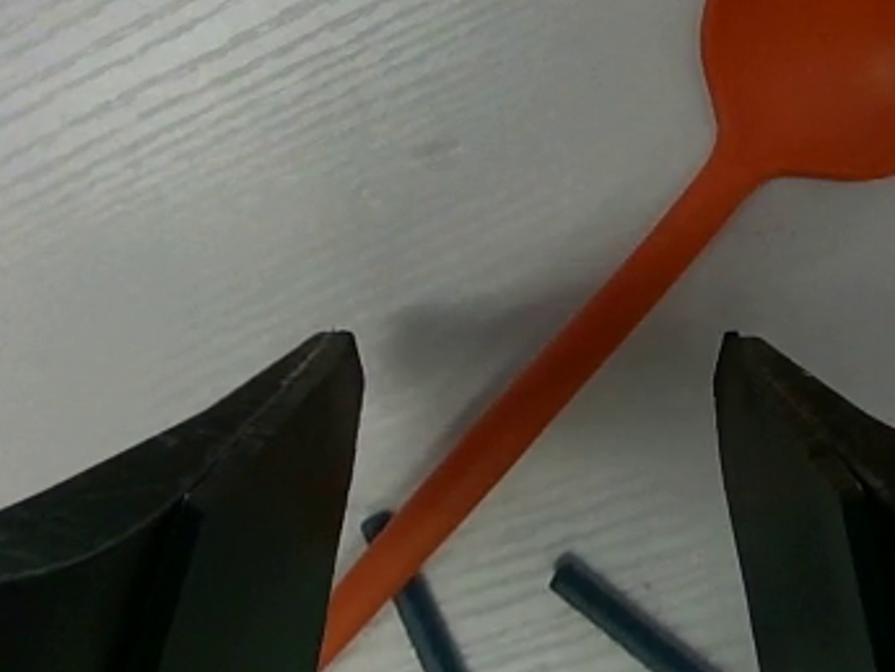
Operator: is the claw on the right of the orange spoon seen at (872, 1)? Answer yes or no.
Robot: No
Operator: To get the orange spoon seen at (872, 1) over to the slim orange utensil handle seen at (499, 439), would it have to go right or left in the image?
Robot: Left
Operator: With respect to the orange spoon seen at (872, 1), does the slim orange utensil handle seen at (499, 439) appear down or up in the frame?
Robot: Down
